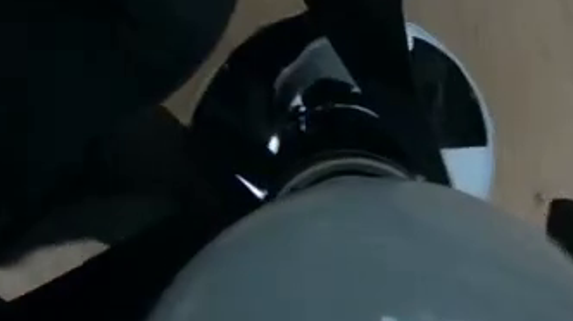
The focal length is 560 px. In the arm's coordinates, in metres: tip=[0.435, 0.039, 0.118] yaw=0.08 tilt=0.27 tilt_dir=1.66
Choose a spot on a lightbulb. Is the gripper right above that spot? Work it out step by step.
Lightbulb: pixel (382, 302)
Where the gripper would land: (392, 210)
Offset right in the image ≈ -0.006 m
Offset up in the image ≈ 0.003 m
Image right, in the arm's axes = (cos(yaw), sin(yaw)) = (cos(0.08), sin(0.08)) = (0.997, 0.080)
Image up, in the arm's axes = (-sin(yaw), cos(yaw)) = (-0.080, 0.997)
Move = offset right × image right + offset up × image up = -0.006 × (0.997, 0.080) + 0.003 × (-0.080, 0.997) = (-0.006, 0.003) m
New position = tip + move = (0.435, 0.039) + (-0.006, 0.003) = (0.429, 0.042) m
Distance to move = √((-0.006)² + 0.003²) = 0.007 m
Lined up (within 0.02 m)? 0.007 < 0.02, so yes
